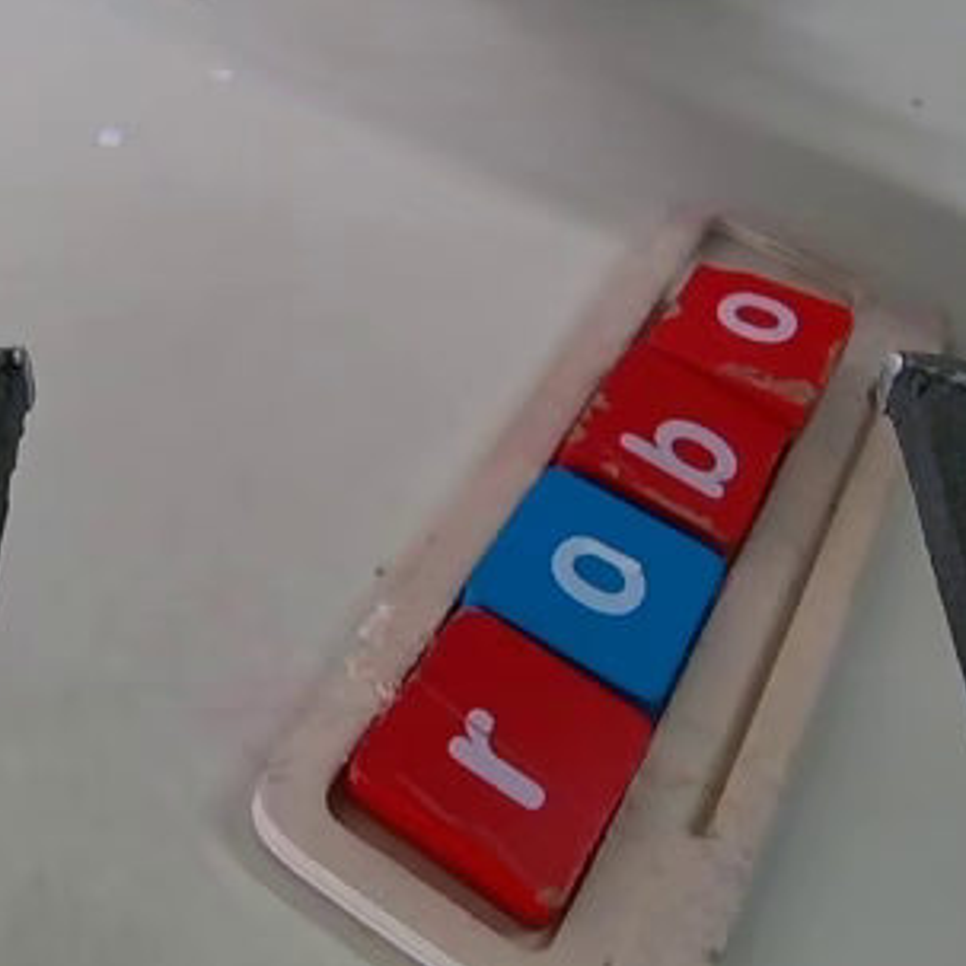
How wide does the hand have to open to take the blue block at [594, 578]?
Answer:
Around 1.2 inches
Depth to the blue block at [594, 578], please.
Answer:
Around 7.2 inches
